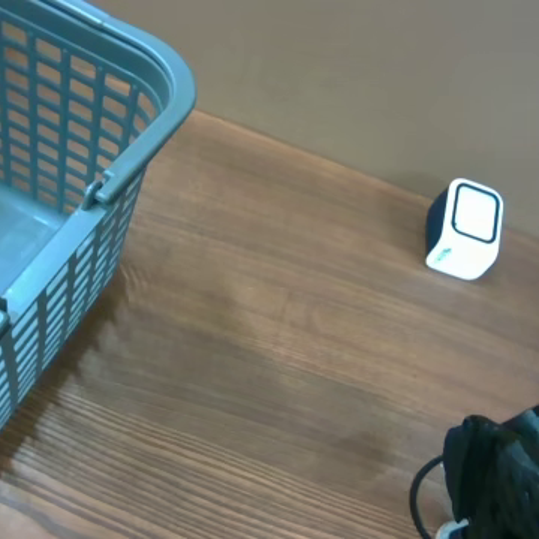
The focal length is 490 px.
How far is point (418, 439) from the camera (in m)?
0.567
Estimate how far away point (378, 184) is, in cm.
80.5
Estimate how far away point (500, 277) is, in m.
0.753
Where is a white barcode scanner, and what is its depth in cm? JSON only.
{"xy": [466, 214], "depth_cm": 70.1}
